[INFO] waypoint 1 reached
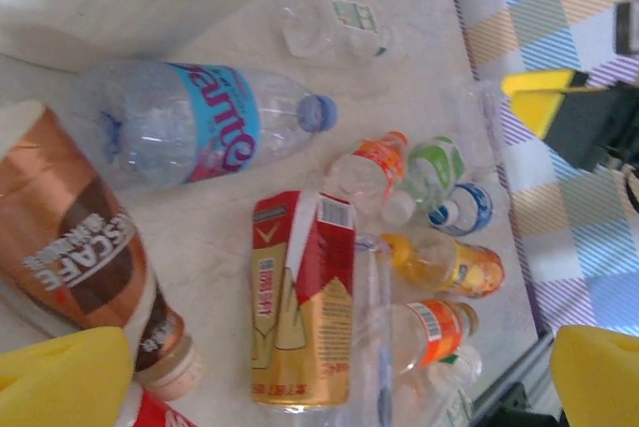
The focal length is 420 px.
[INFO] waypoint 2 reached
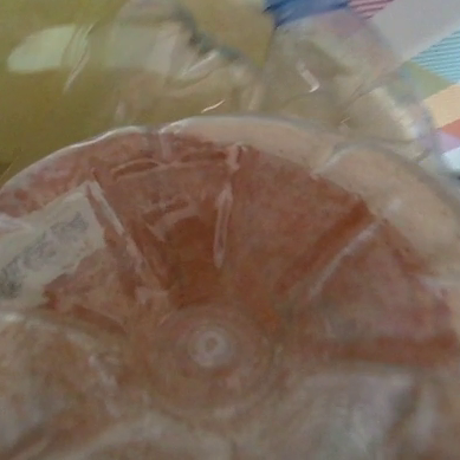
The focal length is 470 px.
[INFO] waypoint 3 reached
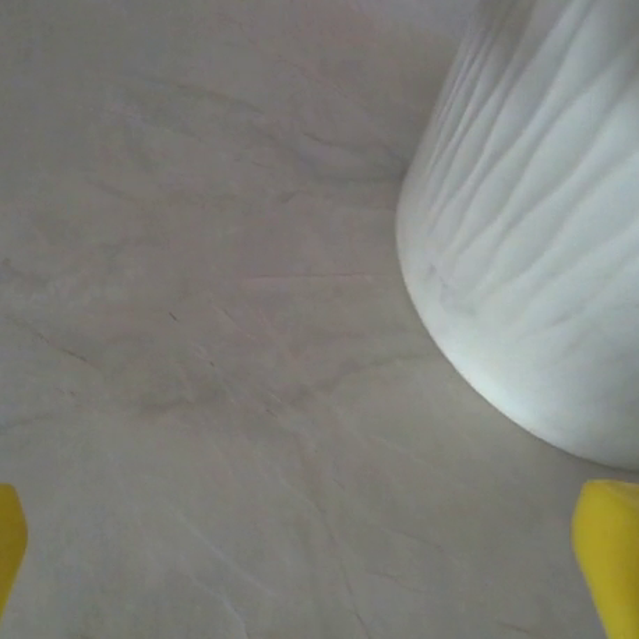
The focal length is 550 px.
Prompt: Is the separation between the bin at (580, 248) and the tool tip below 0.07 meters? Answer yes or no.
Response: No

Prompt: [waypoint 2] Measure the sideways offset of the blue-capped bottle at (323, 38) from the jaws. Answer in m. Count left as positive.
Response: -0.034

